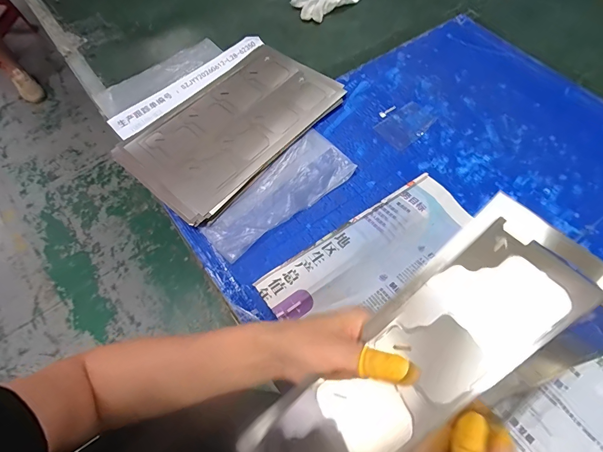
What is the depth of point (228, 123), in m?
0.491
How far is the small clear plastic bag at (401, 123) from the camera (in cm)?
50.5
